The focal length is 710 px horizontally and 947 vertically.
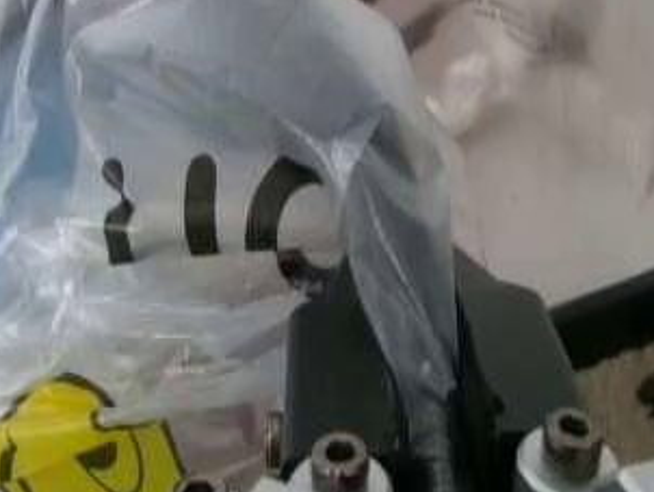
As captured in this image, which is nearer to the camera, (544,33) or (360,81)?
(360,81)

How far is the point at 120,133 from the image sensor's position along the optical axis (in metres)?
0.138

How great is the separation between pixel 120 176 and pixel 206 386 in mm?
36

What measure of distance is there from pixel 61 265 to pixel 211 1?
0.184ft

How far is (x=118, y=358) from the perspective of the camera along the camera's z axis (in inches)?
5.84

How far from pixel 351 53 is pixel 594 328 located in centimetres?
45.6

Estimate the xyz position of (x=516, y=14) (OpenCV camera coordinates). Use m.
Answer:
(0.098, -0.089, 0.365)

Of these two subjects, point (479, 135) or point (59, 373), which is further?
point (479, 135)

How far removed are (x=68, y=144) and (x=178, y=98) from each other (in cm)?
2.9

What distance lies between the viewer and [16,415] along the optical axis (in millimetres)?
150

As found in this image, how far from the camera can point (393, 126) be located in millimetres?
116

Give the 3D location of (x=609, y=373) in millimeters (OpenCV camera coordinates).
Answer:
(213, 73, 527)

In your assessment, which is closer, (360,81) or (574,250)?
(360,81)

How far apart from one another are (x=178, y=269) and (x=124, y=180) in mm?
17

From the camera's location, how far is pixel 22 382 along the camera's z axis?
0.152 meters

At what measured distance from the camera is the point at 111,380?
0.148 meters

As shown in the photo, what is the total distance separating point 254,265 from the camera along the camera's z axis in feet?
0.452

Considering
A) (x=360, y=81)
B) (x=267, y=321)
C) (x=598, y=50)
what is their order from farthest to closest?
(x=598, y=50)
(x=267, y=321)
(x=360, y=81)

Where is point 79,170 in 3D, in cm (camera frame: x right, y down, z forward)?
(-5.1, -1.2, 14.4)

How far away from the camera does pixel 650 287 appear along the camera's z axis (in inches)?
19.62

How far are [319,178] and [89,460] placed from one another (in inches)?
2.72

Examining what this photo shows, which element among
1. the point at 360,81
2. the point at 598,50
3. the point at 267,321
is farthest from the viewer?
the point at 598,50

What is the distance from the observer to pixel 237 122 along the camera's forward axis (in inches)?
5.09
